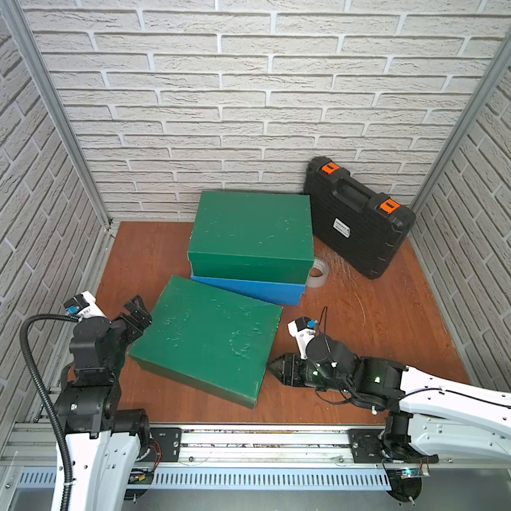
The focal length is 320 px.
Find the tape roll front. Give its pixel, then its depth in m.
(317, 281), 1.047 m
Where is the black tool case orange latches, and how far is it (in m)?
(350, 218), 0.992 m
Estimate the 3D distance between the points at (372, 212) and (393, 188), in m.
0.352
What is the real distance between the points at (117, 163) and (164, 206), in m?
0.238
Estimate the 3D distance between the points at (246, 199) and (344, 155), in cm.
37.3
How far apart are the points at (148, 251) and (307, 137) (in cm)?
67.2
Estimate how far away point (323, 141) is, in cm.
101.7
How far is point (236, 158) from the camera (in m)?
1.068
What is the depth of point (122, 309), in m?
0.639
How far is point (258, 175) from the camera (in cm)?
112.3
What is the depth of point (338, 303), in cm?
101.5
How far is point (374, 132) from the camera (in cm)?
99.7
